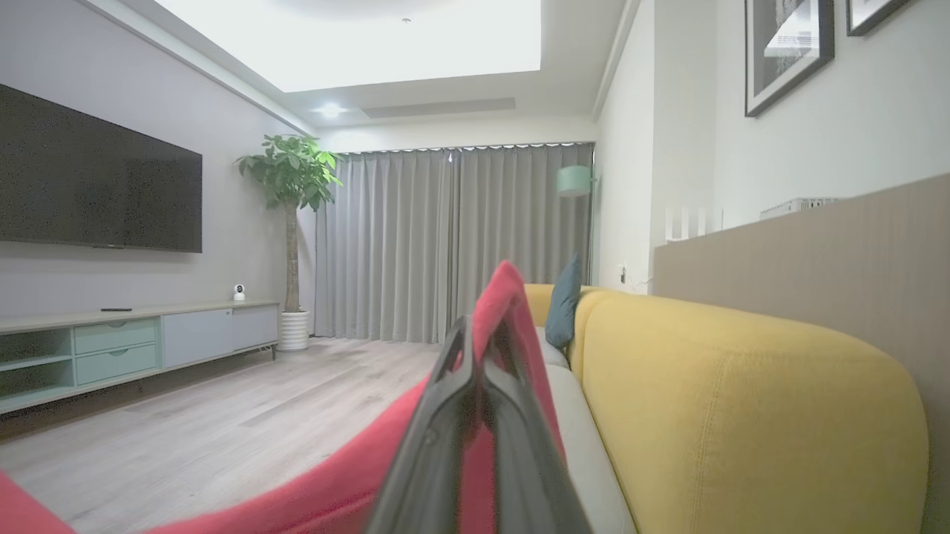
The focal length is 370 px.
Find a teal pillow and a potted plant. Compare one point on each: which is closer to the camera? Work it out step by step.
Teal pillow: at (565, 295), depth ~ 185.1 cm
Potted plant: at (295, 165), depth ~ 306.6 cm
Compare the depths: 185.1 < 306.6
Closer to the camera: teal pillow
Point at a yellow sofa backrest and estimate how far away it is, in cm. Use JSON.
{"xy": [757, 412], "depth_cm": 44.3}
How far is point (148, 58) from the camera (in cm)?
225.2
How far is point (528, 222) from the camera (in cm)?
374.0
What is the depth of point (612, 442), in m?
0.855
